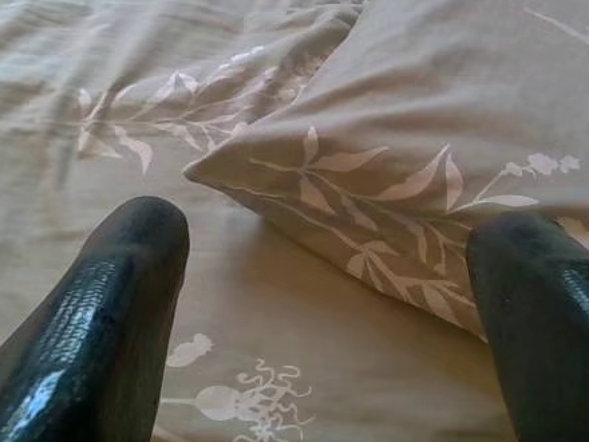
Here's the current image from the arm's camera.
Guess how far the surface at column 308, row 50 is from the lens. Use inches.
19
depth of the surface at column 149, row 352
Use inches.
3
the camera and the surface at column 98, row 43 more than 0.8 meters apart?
No
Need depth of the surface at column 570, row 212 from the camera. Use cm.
31
